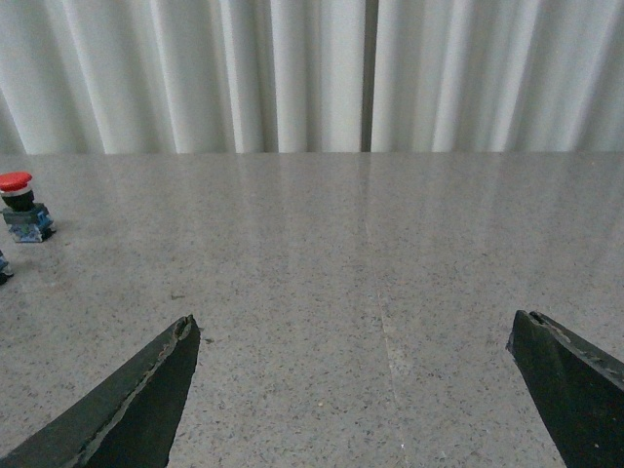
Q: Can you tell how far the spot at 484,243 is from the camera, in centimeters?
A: 43.9cm
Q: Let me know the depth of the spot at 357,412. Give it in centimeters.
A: 25.5cm
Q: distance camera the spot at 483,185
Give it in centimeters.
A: 58.5cm
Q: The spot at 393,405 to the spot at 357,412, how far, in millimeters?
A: 25mm
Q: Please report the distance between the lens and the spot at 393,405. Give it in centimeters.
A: 25.9cm
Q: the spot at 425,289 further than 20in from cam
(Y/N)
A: N
